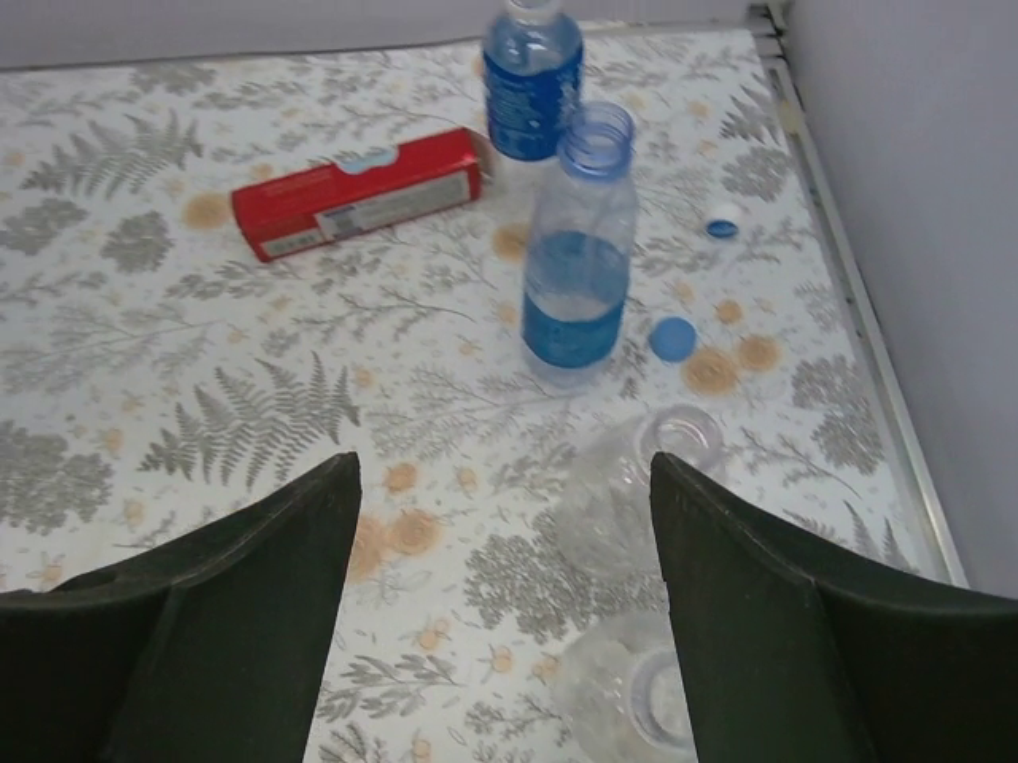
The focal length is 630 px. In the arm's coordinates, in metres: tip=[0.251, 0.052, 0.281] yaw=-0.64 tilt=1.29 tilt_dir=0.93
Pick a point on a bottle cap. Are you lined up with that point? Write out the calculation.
Bottle cap: at (673, 337)
Where the gripper would land if it went straight down: (515, 590)
Error right in the picture ≈ 0.116 m
Error up in the picture ≈ 0.176 m
Picture right, in the arm's axes = (cos(yaw), sin(yaw)) = (cos(-0.64), sin(-0.64)) = (0.802, -0.597)
Picture up, in the arm's axes = (-sin(yaw), cos(yaw)) = (0.597, 0.802)
Move = error right × picture right + error up × picture up = 0.116 × (0.802, -0.597) + 0.176 × (0.597, 0.802) = (0.198, 0.072) m
Goal = tip + move = (0.251, 0.052) + (0.198, 0.072) = (0.449, 0.124) m
Length of the move = √(0.198² + 0.072²) = 0.211 m
Lined up (within 0.02 m)? 0.211 ≥ 0.02, so no
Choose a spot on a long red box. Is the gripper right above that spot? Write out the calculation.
Long red box: at (330, 202)
Where the gripper would land if it went straight down: (515, 590)
Error right in the picture ≈ -0.137 m
Error up in the picture ≈ 0.271 m
Picture right, in the arm's axes = (cos(yaw), sin(yaw)) = (cos(-0.64), sin(-0.64)) = (0.802, -0.597)
Picture up, in the arm's axes = (-sin(yaw), cos(yaw)) = (0.597, 0.802)
Move = error right × picture right + error up × picture up = -0.137 × (0.802, -0.597) + 0.271 × (0.597, 0.802) = (0.052, 0.299) m
Goal = tip + move = (0.251, 0.052) + (0.052, 0.299) = (0.303, 0.351) m
Length of the move = √(0.052² + 0.299²) = 0.303 m
Lined up (within 0.02 m)? 0.303 ≥ 0.02, so no
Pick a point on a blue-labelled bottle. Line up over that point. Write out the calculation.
Blue-labelled bottle: at (589, 205)
Where the gripper would land if it went straight down: (515, 590)
Error right in the picture ≈ 0.036 m
Error up in the picture ≈ 0.146 m
Picture right, in the arm's axes = (cos(yaw), sin(yaw)) = (cos(-0.64), sin(-0.64)) = (0.802, -0.597)
Picture up, in the arm's axes = (-sin(yaw), cos(yaw)) = (0.597, 0.802)
Move = error right × picture right + error up × picture up = 0.036 × (0.802, -0.597) + 0.146 × (0.597, 0.802) = (0.116, 0.096) m
Goal = tip + move = (0.251, 0.052) + (0.116, 0.096) = (0.367, 0.148) m
Length of the move = √(0.116² + 0.096²) = 0.151 m
Lined up to begin with (within 0.02 m)? 0.151 ≥ 0.02, so no
